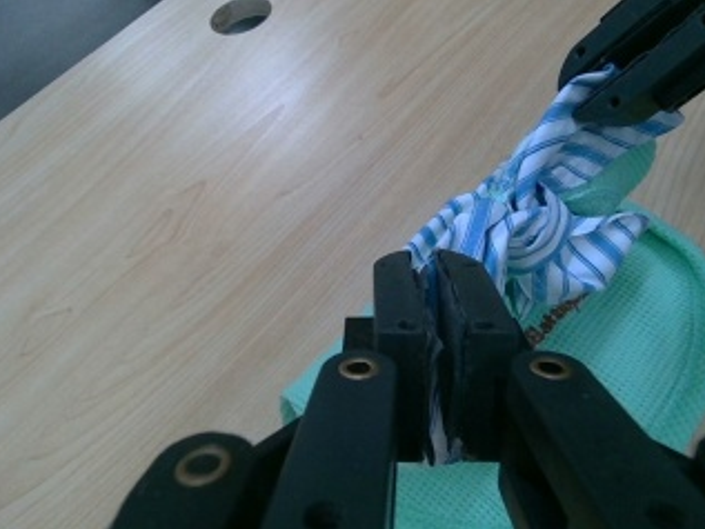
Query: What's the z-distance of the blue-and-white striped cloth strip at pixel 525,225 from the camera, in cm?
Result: 13.1
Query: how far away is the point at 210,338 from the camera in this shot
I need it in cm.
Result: 23.3
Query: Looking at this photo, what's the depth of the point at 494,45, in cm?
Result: 30.2
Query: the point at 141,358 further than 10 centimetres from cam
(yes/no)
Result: yes
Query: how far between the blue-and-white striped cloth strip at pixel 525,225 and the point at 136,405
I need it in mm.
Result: 188
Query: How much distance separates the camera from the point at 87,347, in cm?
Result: 24.4
